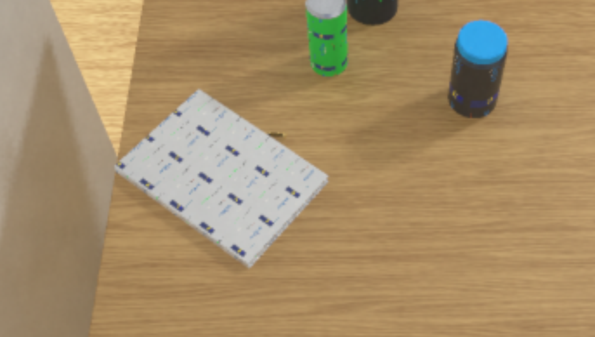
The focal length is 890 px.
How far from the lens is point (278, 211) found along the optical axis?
114.6 cm

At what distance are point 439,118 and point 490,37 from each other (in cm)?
15.3

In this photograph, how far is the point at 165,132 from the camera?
1.22 m

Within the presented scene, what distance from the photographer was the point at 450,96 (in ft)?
3.96

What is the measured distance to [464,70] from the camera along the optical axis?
44.47 inches

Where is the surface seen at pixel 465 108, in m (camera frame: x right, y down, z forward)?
(0.227, -0.081, 1.193)

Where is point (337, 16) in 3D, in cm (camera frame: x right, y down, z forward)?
(5.1, -19.7, 115.5)

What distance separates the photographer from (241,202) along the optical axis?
1156 millimetres

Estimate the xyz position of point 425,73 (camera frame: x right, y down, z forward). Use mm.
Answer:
(182, -135, 1259)

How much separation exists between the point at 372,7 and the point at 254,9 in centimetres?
18.0

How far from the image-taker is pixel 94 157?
1.80m

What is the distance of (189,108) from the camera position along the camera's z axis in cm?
123.5

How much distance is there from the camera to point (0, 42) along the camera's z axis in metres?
1.35

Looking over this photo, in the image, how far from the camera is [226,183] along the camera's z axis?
1.17 meters

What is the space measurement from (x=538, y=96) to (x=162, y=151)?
0.52 meters
